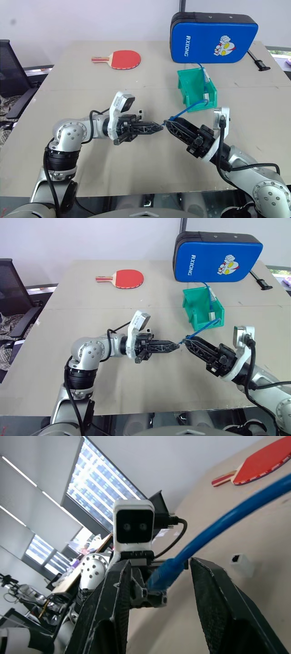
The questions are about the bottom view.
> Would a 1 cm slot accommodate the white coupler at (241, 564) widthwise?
No
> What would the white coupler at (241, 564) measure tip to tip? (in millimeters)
38 mm
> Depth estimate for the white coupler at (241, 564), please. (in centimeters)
25.0 cm
